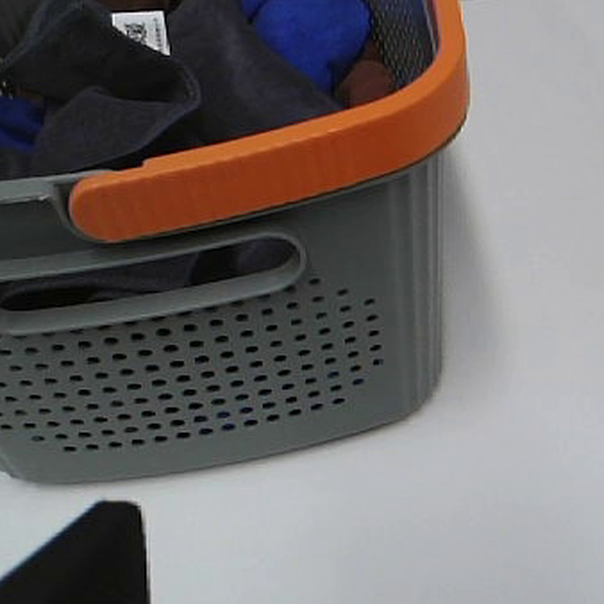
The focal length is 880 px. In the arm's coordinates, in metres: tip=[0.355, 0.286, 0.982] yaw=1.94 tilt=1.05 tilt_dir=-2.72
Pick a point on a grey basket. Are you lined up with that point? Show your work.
Grey basket: pixel (208, 388)
Going straight down, the gripper lands: below the picture
Gap right in the picture ≈ -0.085 m
Gap up in the picture ≈ 0.167 m
Picture right, in the arm's axes = (cos(yaw), sin(yaw)) = (cos(1.94), sin(1.94)) = (-0.361, 0.933)
Picture up, in the arm's axes = (-sin(yaw), cos(yaw)) = (-0.933, -0.361)
Move = gap right × picture right + gap up × picture up = -0.085 × (-0.361, 0.933) + 0.167 × (-0.933, -0.361) = (-0.125, -0.140) m
Goal = tip + move = (0.355, 0.286) + (-0.125, -0.140) = (0.230, 0.146) m
Length of the move = √((-0.125)² + (-0.140)²) = 0.188 m
Lined up (within 0.02 m)? 0.188 ≥ 0.02, so no
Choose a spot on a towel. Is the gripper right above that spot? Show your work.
Towel: pixel (108, 84)
Going straight down, the gripper lands: below the picture
Gap right in the picture ≈ -0.144 m
Gap up in the picture ≈ 0.322 m
Picture right, in the arm's axes = (cos(yaw), sin(yaw)) = (cos(1.94), sin(1.94)) = (-0.361, 0.933)
Picture up, in the arm's axes = (-sin(yaw), cos(yaw)) = (-0.933, -0.361)
Move = gap right × picture right + gap up × picture up = -0.144 × (-0.361, 0.933) + 0.322 × (-0.933, -0.361) = (-0.248, -0.251) m
Goal = tip + move = (0.355, 0.286) + (-0.248, -0.251) = (0.107, 0.035) m
Length of the move = √((-0.248)² + (-0.251)²) = 0.353 m
Lined up (within 0.02 m)? 0.353 ≥ 0.02, so no
